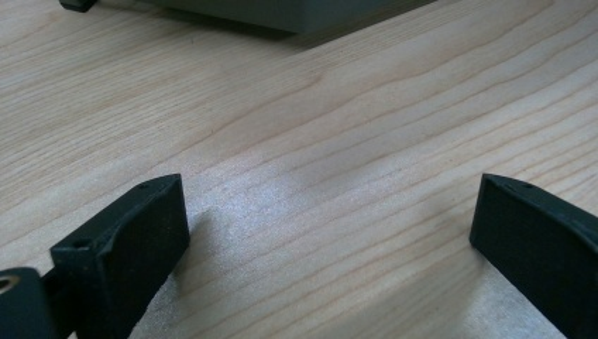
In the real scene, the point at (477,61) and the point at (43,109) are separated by 17.7 centimeters, point to point.
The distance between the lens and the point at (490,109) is 11.8 centimeters.
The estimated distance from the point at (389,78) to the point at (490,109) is 4.0 centimeters.
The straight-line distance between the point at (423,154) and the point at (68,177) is 12.4 centimeters.
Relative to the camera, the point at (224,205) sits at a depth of 10.0 centimeters.
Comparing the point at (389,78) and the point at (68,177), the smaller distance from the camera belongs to the point at (68,177).
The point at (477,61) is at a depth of 13.0 centimeters.
